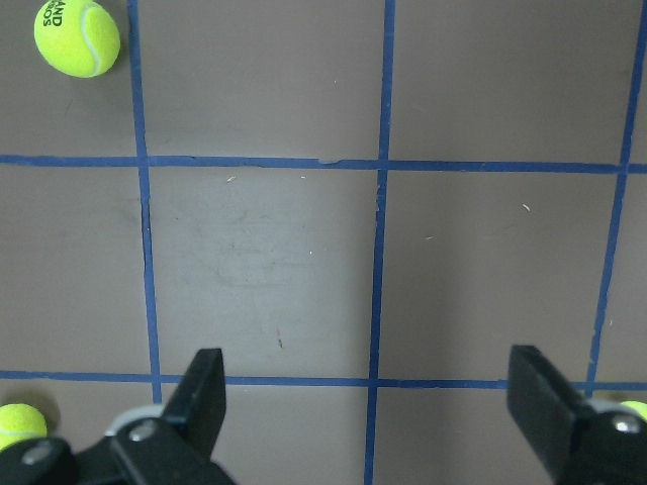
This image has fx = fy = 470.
the tennis ball at x=75, y=32 from gripper fingertips: 15.1 inches
